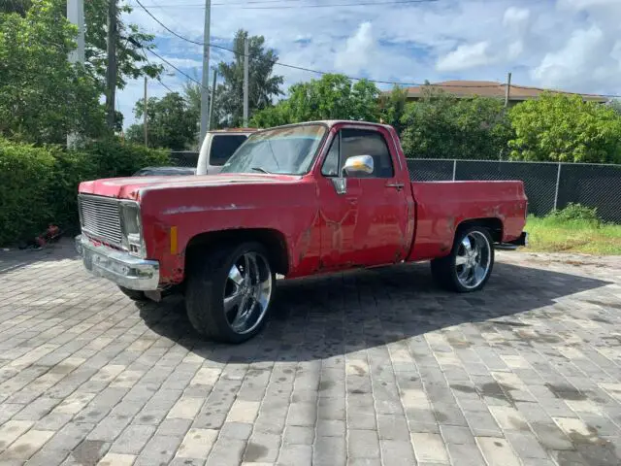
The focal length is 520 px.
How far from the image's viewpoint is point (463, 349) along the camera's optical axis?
4473 millimetres

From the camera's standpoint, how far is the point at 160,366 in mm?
3979

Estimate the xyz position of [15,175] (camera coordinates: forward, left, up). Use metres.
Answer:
(8.83, 5.06, 0.99)

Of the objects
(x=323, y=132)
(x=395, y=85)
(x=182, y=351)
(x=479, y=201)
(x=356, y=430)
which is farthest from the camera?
(x=395, y=85)

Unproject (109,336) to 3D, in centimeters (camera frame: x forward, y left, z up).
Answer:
(464, 181, -93)

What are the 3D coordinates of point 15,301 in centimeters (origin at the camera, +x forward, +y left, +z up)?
(573, 329, -76)

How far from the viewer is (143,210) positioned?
3.76 metres

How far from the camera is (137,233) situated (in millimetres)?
3883

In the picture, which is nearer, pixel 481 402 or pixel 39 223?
pixel 481 402

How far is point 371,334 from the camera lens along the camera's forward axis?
479 centimetres

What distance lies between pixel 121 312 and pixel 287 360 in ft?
7.26

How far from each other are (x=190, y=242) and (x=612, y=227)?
42.0 feet

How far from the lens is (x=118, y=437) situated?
9.61 ft

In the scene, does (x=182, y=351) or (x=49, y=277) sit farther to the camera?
(x=49, y=277)

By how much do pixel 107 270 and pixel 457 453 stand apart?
9.79 ft

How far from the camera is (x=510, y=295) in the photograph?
647 cm

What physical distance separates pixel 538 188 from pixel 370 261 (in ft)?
36.1

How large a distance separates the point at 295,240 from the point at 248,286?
0.59 m

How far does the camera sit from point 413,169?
15469 mm

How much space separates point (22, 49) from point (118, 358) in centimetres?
1011

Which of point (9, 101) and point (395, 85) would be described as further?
point (395, 85)

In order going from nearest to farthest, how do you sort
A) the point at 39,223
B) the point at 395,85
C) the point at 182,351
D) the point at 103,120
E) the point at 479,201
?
the point at 182,351, the point at 479,201, the point at 39,223, the point at 103,120, the point at 395,85

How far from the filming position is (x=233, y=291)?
4.50 meters
